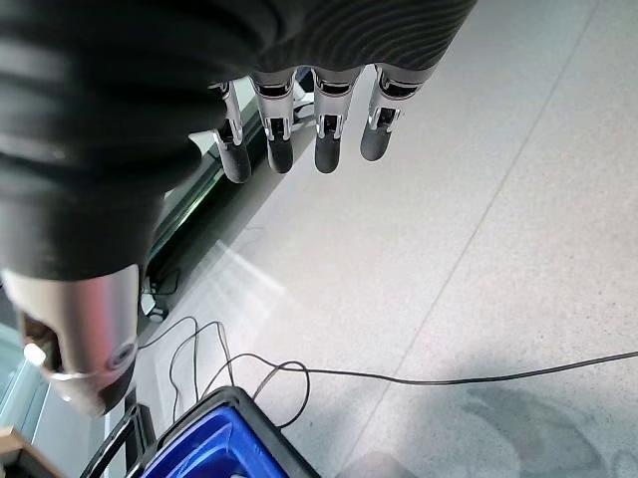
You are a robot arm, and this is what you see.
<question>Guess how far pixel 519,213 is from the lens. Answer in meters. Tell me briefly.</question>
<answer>Pixel 519,213 is at a depth of 0.700 m.</answer>
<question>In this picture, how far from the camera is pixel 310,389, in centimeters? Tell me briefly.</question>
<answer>From the viewpoint of this photo, pixel 310,389 is 73.7 cm away.</answer>
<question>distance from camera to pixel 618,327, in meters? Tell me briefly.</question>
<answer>In camera coordinates, pixel 618,327 has a depth of 0.479 m.</answer>
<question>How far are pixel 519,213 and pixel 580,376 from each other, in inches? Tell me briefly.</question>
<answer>Between pixel 519,213 and pixel 580,376, the distance is 14.5 in.</answer>
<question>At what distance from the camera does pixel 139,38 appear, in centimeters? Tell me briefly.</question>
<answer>The camera sees pixel 139,38 at a depth of 4.1 cm.</answer>
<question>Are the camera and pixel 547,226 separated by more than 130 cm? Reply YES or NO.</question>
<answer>NO</answer>
